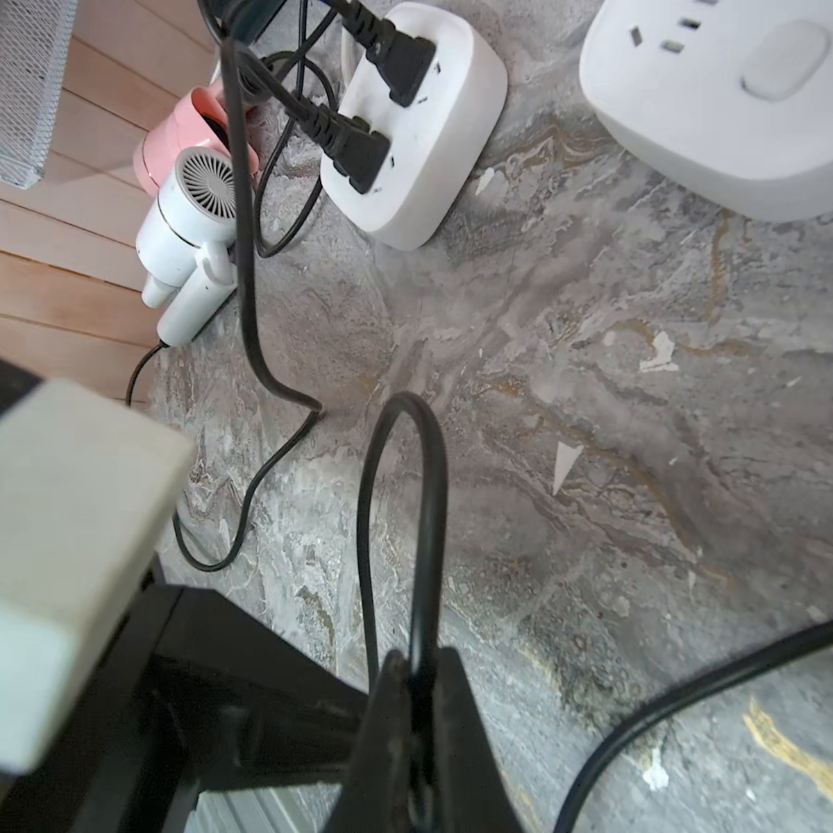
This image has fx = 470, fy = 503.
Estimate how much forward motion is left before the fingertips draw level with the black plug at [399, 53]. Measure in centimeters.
19.4 cm
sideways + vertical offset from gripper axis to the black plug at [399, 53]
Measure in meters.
Left: 0.014 m, up: 0.129 m
